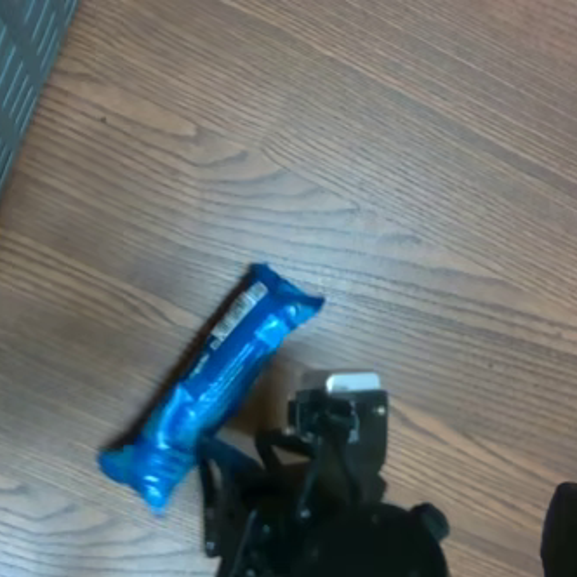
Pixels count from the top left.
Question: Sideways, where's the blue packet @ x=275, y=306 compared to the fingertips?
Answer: 2.6 centimetres to the right

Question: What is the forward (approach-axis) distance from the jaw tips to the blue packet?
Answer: approximately 26.8 centimetres

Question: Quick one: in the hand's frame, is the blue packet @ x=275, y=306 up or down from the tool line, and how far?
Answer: 8.9 centimetres down

